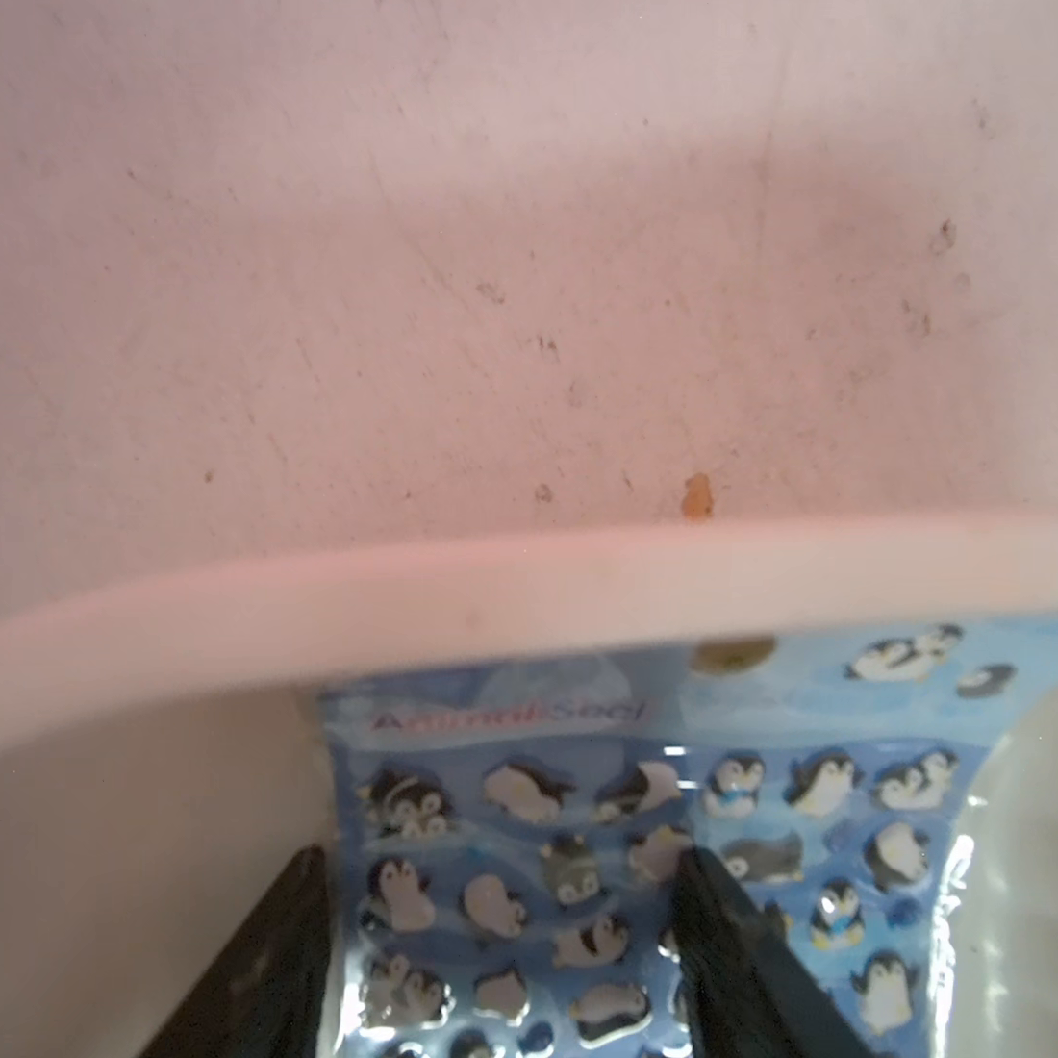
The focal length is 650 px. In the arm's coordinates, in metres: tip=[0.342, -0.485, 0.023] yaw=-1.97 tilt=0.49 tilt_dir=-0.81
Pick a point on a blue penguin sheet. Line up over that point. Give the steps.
Blue penguin sheet: pixel (531, 785)
Going straight down, the gripper lands at: (498, 890)
Gap right in the image ≈ 0.001 m
Gap up in the image ≈ 0.020 m
Image right, in the arm's axes = (cos(yaw), sin(yaw)) = (cos(-1.97), sin(-1.97)) = (-0.389, -0.921)
Image up, in the arm's axes = (-sin(yaw), cos(yaw)) = (0.921, -0.389)
Move = gap right × image right + gap up × image up = 0.001 × (-0.389, -0.921) + 0.020 × (0.921, -0.389) = (0.018, -0.009) m
New position = tip + move = (0.342, -0.485) + (0.018, -0.009) = (0.360, -0.494) m
Length of the move = √(0.018² + (-0.009)²) = 0.02012 m
Already lined up (within 0.02 m)? 0.02012 ≥ 0.02, so no
